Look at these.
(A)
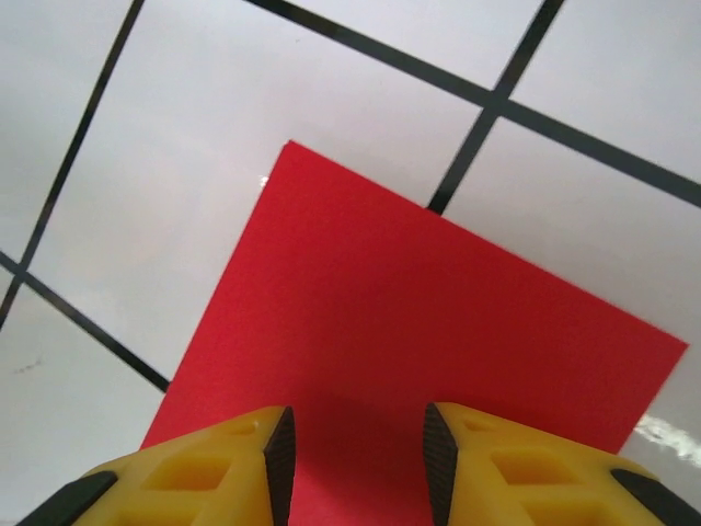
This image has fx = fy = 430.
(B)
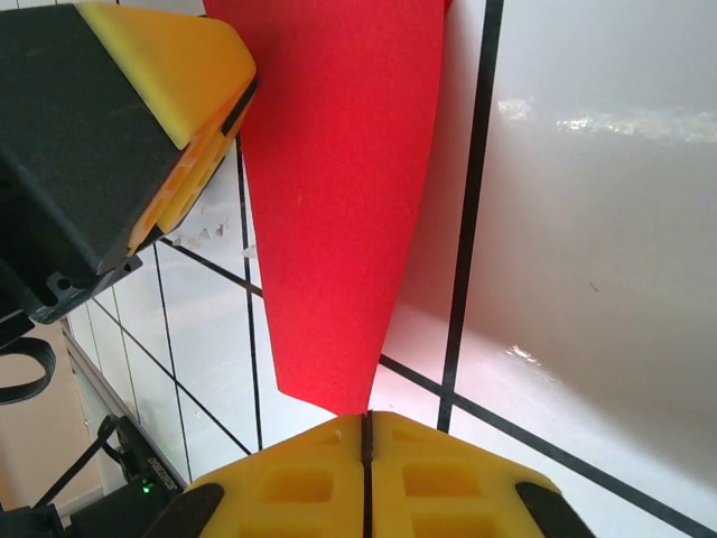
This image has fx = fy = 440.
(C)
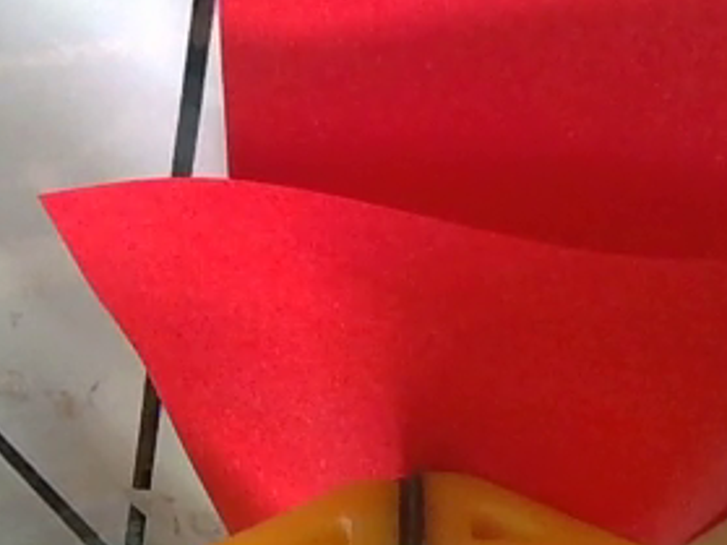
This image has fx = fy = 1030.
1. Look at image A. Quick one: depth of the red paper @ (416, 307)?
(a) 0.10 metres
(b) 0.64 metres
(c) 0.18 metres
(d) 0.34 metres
(a) 0.10 metres
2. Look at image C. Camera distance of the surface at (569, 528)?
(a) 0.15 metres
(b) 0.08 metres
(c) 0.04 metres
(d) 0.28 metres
(b) 0.08 metres
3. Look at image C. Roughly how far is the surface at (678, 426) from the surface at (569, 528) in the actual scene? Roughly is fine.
0.01 metres
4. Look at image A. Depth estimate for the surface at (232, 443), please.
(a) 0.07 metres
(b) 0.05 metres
(a) 0.07 metres
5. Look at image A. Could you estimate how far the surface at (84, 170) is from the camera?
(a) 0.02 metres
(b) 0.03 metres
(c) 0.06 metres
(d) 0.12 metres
(d) 0.12 metres
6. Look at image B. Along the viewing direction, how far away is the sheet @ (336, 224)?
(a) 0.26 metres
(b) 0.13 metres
(b) 0.13 metres
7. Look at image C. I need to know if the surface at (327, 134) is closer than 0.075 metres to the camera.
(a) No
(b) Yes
(a) No
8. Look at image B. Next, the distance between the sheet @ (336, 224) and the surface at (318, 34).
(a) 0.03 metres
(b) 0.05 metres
(b) 0.05 metres
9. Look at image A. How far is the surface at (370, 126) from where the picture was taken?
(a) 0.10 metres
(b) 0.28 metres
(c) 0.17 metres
(a) 0.10 metres
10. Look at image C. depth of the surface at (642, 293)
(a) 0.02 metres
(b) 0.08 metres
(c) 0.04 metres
(b) 0.08 metres
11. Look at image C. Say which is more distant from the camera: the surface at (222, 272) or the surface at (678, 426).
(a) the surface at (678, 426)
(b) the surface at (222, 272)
(b) the surface at (222, 272)
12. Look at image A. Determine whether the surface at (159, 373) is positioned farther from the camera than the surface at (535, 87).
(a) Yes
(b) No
(a) Yes
